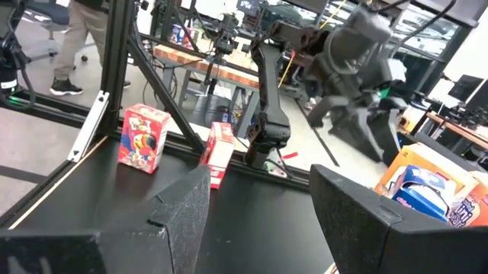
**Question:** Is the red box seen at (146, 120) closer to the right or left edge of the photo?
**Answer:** Left

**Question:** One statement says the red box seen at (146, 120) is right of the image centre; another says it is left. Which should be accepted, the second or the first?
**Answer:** The second

